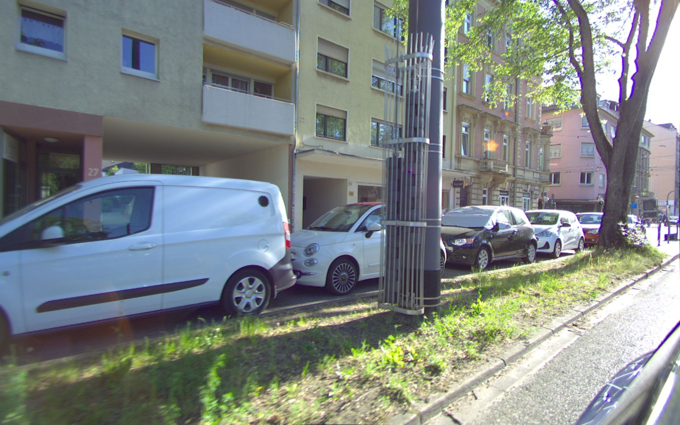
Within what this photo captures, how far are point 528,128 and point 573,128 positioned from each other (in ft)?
56.5

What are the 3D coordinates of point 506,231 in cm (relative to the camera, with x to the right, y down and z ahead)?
(427, 56, 874)

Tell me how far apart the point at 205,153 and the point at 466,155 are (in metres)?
15.4

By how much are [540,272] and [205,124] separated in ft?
34.9

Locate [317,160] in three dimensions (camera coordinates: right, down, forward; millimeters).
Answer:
(-767, -1974, 15028)

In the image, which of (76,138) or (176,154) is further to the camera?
(176,154)

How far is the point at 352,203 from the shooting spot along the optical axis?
6.67 m

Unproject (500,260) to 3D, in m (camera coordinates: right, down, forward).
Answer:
(4.40, 1.35, 9.39)

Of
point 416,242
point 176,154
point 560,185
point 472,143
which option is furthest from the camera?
point 560,185

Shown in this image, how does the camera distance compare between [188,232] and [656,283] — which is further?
[656,283]

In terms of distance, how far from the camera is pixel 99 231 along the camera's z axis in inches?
136

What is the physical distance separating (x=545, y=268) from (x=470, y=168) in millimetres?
15349

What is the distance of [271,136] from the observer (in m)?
13.5

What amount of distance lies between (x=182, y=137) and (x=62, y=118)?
4599 millimetres

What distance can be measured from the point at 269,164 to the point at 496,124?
17158mm

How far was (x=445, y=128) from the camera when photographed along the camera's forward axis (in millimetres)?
4450

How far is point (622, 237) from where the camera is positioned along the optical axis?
10.3 meters

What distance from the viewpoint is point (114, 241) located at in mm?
3455

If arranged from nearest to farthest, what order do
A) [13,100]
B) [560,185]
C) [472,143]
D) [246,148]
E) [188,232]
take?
[188,232] → [13,100] → [246,148] → [472,143] → [560,185]

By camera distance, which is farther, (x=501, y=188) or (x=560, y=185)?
(x=560, y=185)

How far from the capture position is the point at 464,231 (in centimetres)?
803

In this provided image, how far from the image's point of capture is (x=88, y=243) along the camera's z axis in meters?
3.32

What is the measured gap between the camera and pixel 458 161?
21784 mm
